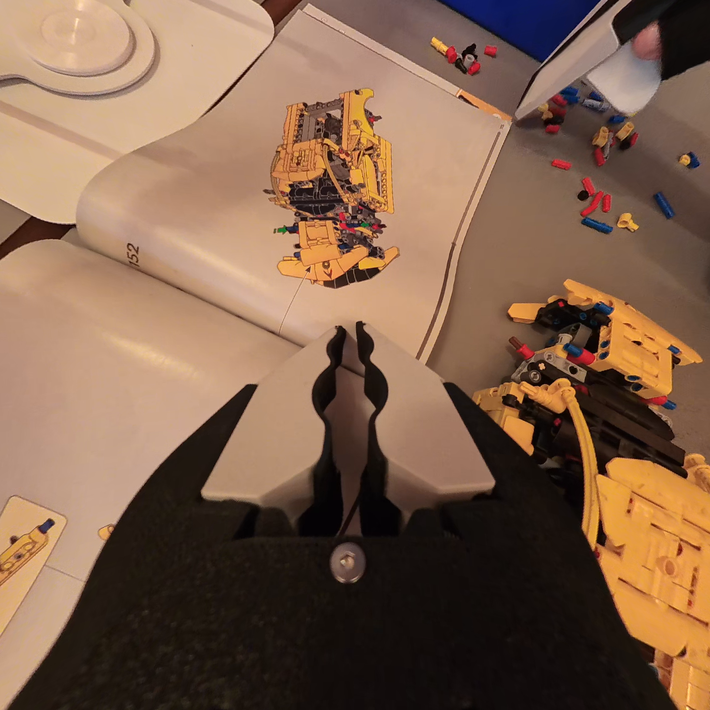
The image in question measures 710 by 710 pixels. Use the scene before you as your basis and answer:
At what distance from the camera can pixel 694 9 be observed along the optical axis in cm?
15.3

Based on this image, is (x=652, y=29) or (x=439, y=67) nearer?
(x=652, y=29)

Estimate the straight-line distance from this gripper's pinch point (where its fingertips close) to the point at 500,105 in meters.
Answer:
0.254

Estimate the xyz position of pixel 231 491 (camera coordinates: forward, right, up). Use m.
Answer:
(0.064, -0.027, -0.030)

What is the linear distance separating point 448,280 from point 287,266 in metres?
0.094

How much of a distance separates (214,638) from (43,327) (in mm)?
154

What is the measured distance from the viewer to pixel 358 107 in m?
0.223

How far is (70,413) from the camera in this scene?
0.429 feet

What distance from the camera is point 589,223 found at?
23.4 centimetres

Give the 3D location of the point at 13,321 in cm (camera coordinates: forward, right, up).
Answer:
(12.7, -14.6, 1.4)

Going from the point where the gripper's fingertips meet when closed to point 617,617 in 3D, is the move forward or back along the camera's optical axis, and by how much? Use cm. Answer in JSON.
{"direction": "back", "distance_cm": 10.6}

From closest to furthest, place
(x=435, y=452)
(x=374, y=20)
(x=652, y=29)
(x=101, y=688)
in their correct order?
(x=101, y=688), (x=435, y=452), (x=652, y=29), (x=374, y=20)

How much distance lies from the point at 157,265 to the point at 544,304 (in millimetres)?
243

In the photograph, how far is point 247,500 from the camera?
6.3 centimetres

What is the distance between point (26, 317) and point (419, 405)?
0.553 feet

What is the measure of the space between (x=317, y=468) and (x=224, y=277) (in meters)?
0.116

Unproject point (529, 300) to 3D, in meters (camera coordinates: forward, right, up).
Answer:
(0.212, 0.124, 0.039)

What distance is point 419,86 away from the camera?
0.240 m

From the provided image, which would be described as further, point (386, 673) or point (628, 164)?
point (628, 164)

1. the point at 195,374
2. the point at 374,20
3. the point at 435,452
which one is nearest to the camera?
the point at 435,452

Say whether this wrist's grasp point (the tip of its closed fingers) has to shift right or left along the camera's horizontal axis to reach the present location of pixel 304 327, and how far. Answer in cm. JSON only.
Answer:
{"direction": "left", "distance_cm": 2.6}

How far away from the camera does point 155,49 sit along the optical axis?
199mm

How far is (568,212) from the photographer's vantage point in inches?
9.34

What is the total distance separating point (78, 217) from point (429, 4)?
1.120 feet

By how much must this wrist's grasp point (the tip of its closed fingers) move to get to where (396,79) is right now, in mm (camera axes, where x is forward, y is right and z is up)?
(85, 33, 205)

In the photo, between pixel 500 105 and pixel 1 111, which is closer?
pixel 1 111

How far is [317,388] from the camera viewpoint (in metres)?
0.095
